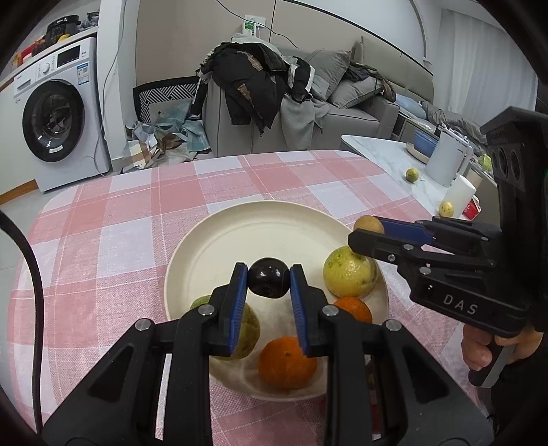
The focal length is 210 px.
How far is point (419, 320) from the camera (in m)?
0.163
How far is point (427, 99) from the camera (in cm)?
211.0
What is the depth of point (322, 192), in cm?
30.4
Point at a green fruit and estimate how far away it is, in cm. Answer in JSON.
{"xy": [248, 329], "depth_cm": 11.5}
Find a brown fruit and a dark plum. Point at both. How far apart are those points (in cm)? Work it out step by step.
Brown fruit: pixel (368, 225), depth ≈ 14.2 cm
Dark plum: pixel (268, 282), depth ≈ 10.9 cm
Difference across the image ≈ 7.9 cm
Depth difference = 14.2 - 10.9 = 3.3 cm
Distance = √(difference across the image² + depth difference²) = √(7.9² + 3.3²) = 8.6 cm
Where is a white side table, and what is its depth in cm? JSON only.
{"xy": [394, 161], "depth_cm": 69.0}
